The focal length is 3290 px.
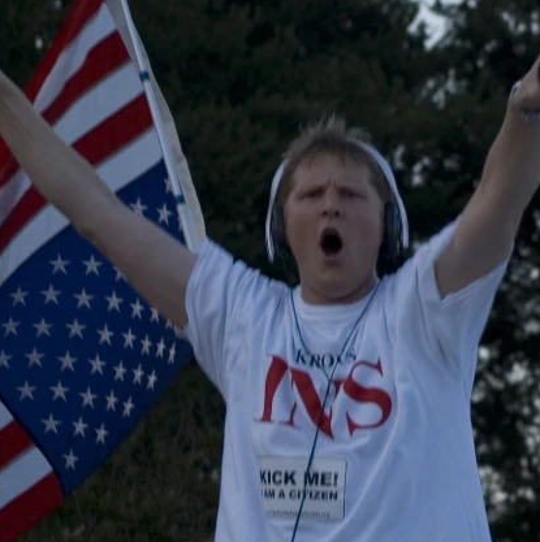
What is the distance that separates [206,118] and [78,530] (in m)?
19.5

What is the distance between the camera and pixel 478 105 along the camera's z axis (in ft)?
136

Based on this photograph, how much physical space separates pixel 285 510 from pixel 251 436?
232 millimetres

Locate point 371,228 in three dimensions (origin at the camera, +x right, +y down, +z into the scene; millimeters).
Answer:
(184, -78, 5958)

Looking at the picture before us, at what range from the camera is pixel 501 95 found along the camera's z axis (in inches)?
1633

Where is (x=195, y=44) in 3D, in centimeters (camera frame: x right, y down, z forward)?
(-86, -262, 3808)

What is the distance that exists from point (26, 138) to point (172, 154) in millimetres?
2911

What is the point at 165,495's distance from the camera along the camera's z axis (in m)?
18.0

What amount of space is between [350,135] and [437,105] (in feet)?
117

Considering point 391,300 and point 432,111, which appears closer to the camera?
point 391,300

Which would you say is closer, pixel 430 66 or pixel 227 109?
pixel 227 109

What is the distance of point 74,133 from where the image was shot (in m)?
9.86

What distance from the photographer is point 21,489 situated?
9525mm

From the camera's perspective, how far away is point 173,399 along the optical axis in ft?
77.4

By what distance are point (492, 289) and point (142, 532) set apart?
11486mm

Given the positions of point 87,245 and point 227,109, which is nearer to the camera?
point 87,245

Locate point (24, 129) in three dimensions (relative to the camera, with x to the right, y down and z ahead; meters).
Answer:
(-0.49, -0.28, 6.53)

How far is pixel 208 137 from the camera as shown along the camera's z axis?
34781 mm

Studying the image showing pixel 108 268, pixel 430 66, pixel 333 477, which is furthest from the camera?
pixel 430 66

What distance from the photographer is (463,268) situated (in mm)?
5547

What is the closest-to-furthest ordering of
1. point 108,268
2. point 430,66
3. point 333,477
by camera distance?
point 333,477, point 108,268, point 430,66

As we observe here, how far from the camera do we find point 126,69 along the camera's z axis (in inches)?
395

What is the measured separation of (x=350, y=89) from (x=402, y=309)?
109 ft
